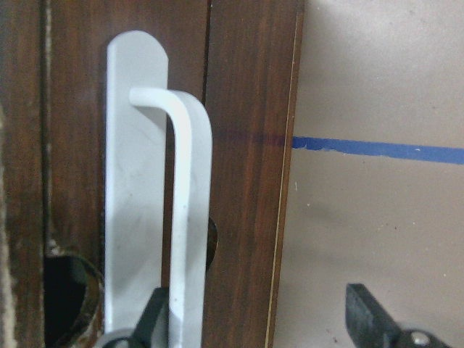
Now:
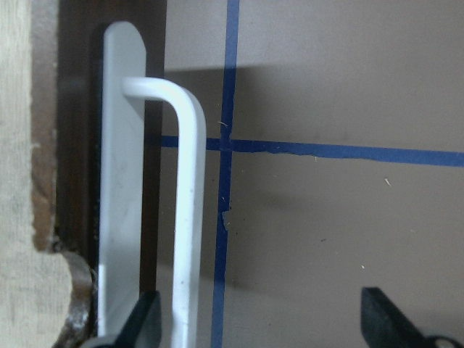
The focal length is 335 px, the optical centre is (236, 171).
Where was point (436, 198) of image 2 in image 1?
out of view
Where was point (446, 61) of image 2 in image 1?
out of view
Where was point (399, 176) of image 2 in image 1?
out of view
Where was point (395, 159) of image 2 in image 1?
out of view
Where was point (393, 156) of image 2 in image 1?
out of view
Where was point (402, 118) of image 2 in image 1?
out of view
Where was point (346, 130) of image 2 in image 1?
out of view
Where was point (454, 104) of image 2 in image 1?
out of view
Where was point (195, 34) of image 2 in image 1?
out of view
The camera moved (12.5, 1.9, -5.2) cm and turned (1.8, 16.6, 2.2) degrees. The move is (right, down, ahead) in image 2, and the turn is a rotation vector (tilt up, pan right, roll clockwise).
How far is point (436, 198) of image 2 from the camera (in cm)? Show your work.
In image 1: out of view, so can't triangulate
Estimated depth ≈ 23.4 cm
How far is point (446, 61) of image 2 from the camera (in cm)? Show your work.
In image 1: out of view, so can't triangulate
Estimated depth ≈ 22.7 cm
